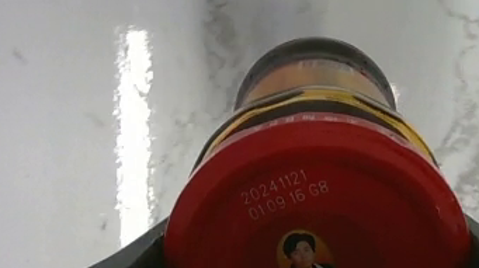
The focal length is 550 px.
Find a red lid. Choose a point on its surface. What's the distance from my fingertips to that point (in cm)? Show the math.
Where the fingertips would meet: pixel (317, 216), depth ≈ 14.9 cm
Red lid: pixel (318, 236), depth ≈ 11.3 cm
Ahead = object depth - fingertip depth = 11.3 - 14.9 = -3.6 cm
Right of the fingertips ≈ 0.0 cm
Down from the fingertips ≈ 0.0 cm
Total distance = √(ahead² + right² + down²) = √((-3.6)² + 0.0² + 0.0²) = 3.6 cm
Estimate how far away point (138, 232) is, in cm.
29.0
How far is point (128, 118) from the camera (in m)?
0.27
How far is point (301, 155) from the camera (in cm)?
10.7
